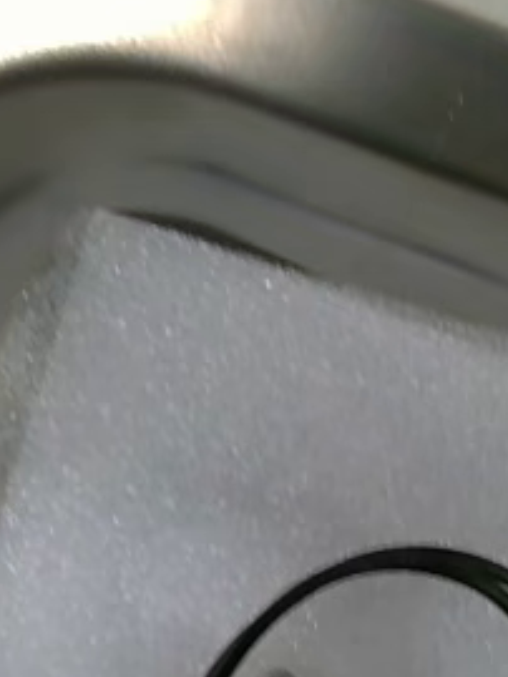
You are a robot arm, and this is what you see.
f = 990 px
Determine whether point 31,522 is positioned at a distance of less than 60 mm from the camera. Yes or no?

No.

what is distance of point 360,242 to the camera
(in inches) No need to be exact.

4

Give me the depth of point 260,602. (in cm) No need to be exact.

11

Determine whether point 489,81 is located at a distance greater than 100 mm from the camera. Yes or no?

No.

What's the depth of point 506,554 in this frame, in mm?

110

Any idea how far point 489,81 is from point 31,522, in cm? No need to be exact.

6

